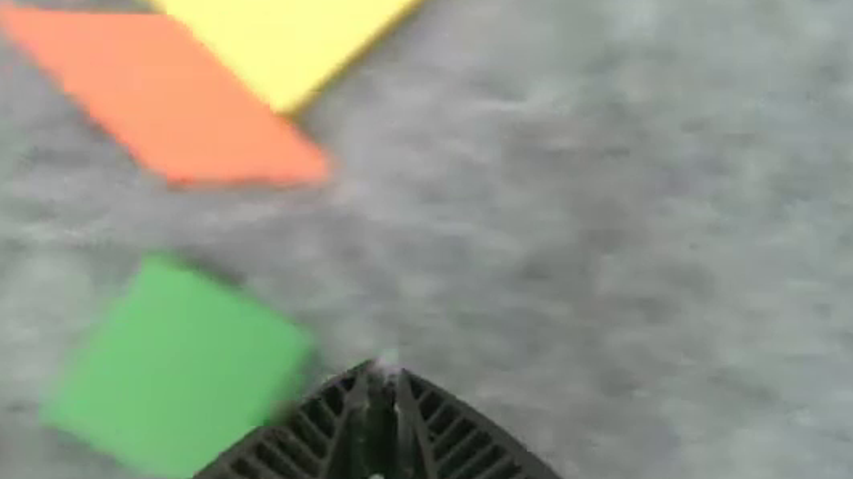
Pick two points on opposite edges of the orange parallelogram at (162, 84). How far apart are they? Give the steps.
Real size ≈ 2.7 cm
Edge pixels: (114, 138), (202, 41)
Apparent size = √((202 − 114)² + (138 − 41)²) = 131 px
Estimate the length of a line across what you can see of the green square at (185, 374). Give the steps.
Real size ≈ 3.5 cm
Edge pixels: (134, 467), (232, 290)
Apparent size = √((232 − 134)² + (467 − 290)²) = 202 px
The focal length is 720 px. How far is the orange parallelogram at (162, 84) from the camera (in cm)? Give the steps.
Depth = focal length × real size / apparent size = 720 × 2.7 / 131 = 14.8 cm
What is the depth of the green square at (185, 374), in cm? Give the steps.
Depth = focal length × real size / apparent size = 720 × 3.5 / 202 = 12.5 cm
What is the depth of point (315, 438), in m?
0.11
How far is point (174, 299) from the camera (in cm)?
13.6
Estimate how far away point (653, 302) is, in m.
0.17
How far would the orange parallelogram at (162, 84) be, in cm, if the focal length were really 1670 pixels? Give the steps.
Depth = focal length × real size / apparent size = 1670 × 2.7 / 131 = 34.4 cm
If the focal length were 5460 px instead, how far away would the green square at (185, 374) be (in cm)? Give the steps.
Depth = focal length × real size / apparent size = 5460 × 3.5 / 202 = 94.6 cm
